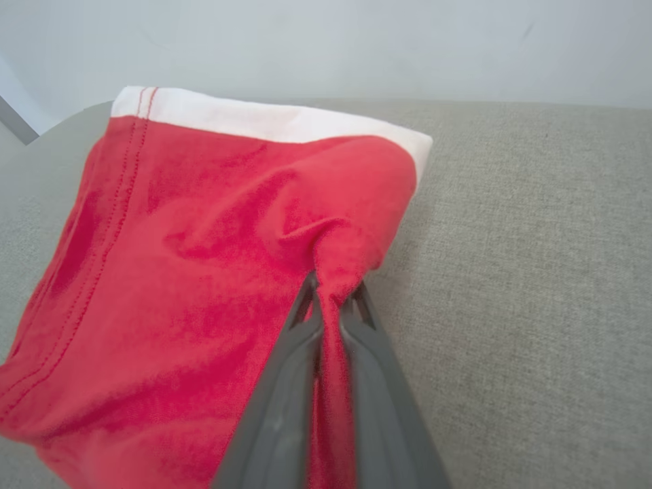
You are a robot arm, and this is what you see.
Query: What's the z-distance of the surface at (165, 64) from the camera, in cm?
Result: Approximately 53.0 cm
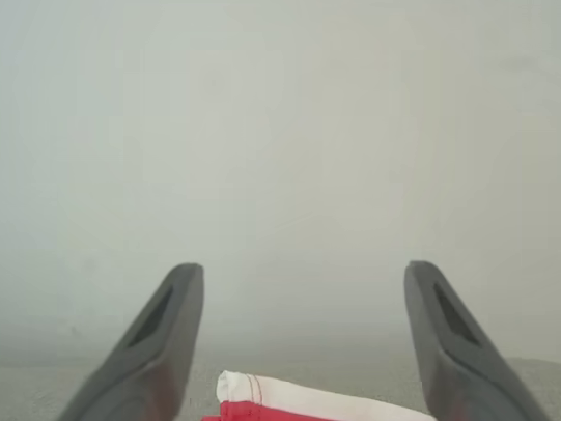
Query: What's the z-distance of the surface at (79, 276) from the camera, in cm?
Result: Approximately 48.6 cm
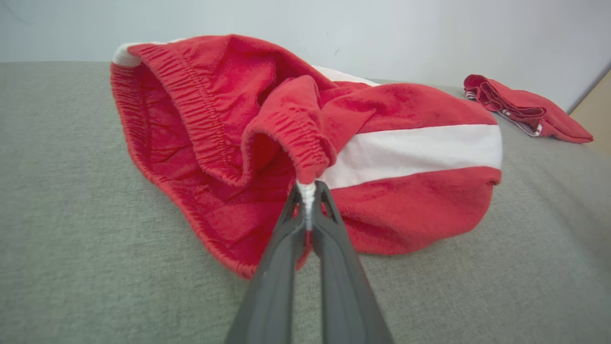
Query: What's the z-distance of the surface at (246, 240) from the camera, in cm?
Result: Approximately 12.1 cm
